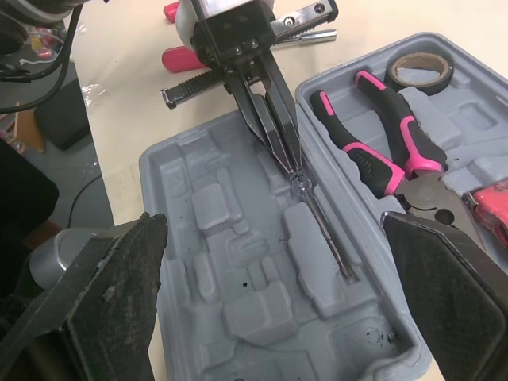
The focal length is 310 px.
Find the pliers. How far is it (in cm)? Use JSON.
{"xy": [425, 198], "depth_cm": 17.2}
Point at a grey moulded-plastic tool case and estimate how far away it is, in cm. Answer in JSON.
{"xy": [256, 305], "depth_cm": 16.4}
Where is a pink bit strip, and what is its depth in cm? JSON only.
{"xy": [398, 174], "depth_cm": 17.8}
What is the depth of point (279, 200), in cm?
20.3
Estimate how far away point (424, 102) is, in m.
0.208
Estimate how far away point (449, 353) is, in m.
0.068
